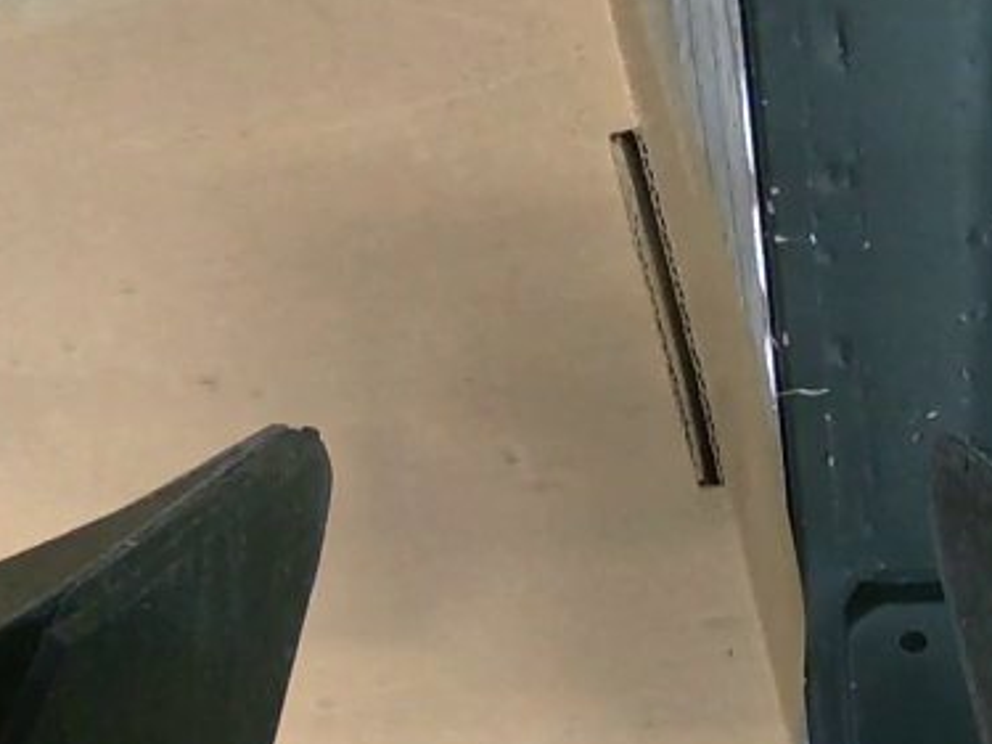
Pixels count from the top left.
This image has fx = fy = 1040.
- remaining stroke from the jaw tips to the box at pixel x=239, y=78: 0.049 metres
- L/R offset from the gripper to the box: left: 0.059 metres
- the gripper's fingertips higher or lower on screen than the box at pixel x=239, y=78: lower
